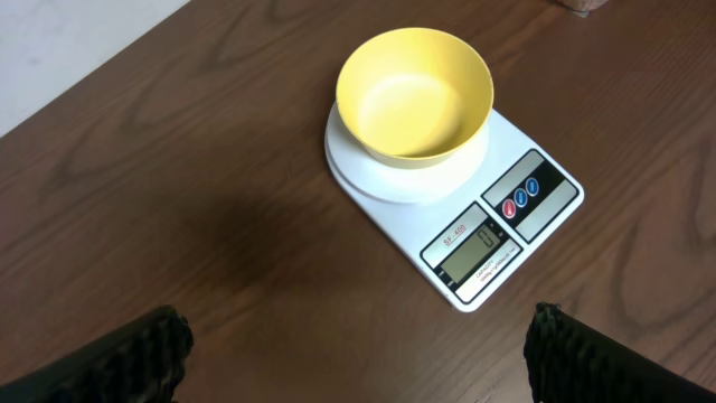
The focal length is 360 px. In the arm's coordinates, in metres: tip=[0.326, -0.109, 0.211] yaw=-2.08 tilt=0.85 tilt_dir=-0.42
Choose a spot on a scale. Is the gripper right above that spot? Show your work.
Scale: at (468, 212)
Going straight down, the gripper lands at: (385, 342)
Offset right in the picture ≈ 0.072 m
Offset up in the picture ≈ 0.103 m
Picture right, in the arm's axes = (cos(yaw), sin(yaw)) = (cos(-2.08), sin(-2.08)) = (-0.487, -0.873)
Picture up, in the arm's axes = (-sin(yaw), cos(yaw)) = (0.873, -0.487)
Move = offset right × picture right + offset up × picture up = 0.072 × (-0.487, -0.873) + 0.103 × (0.873, -0.487) = (0.055, -0.113) m
Target = tip + move = (0.326, -0.109) + (0.055, -0.113) = (0.381, -0.222) m
Distance to move = √(0.055² + (-0.113)²) = 0.126 m
Lined up (within 0.02 m)? 0.126 ≥ 0.02, so no
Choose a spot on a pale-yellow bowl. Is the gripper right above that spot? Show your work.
Pale-yellow bowl: at (414, 90)
Going straight down, the gripper lands at: (385, 342)
Offset right in the picture ≈ 0.032 m
Offset up in the picture ≈ 0.210 m
Picture right, in the arm's axes = (cos(yaw), sin(yaw)) = (cos(-2.08), sin(-2.08)) = (-0.487, -0.873)
Picture up, in the arm's axes = (-sin(yaw), cos(yaw)) = (0.873, -0.487)
Move = offset right × picture right + offset up × picture up = 0.032 × (-0.487, -0.873) + 0.210 × (0.873, -0.487) = (0.168, -0.130) m
Target = tip + move = (0.326, -0.109) + (0.168, -0.130) = (0.494, -0.239) m
Distance to move = √(0.168² + (-0.130)²) = 0.212 m
Lined up (within 0.02 m)? 0.212 ≥ 0.02, so no
